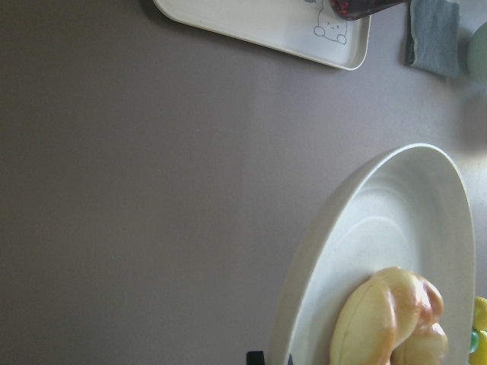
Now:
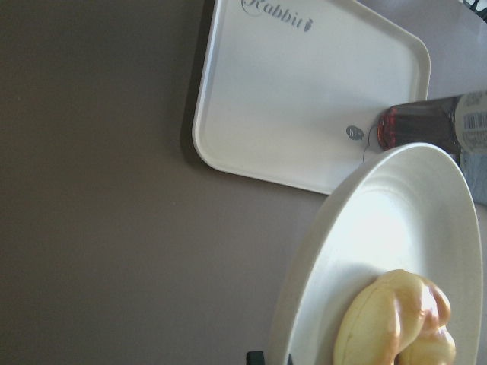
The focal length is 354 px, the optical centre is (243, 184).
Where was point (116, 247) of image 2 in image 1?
[84, 91]
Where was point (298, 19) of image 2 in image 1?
out of view
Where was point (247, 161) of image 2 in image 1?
[203, 14]
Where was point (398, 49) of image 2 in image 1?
out of view
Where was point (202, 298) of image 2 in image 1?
[172, 145]
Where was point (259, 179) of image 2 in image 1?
[217, 31]
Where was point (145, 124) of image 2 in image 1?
out of view
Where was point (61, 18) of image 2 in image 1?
out of view
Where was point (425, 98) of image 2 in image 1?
out of view
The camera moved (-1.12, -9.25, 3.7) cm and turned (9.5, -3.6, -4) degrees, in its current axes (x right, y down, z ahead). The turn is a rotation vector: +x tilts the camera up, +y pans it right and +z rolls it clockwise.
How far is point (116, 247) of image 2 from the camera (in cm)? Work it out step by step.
In image 1: (84, 91)
Lens distortion: small
Corrected for the turn = (84, 91) rotated by (-9.5, 3.6, 4) degrees = (119, 144)
Parallax in y = 144 - 247 = -103 px
Pixels from centre = 144 - 184 = -40 px
Depth = (focal length · move down - pixels from centre · move ahead) / parallax = (354 · (-9.25) - (-40) · 3.7) / (-103) = (-3274.5 - (-148)) / (-103) = -3126.5 / (-103) = 30.4 cm
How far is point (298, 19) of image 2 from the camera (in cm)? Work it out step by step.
In image 1: out of view, so can't triangulate
Estimated depth ≈ 38.1 cm
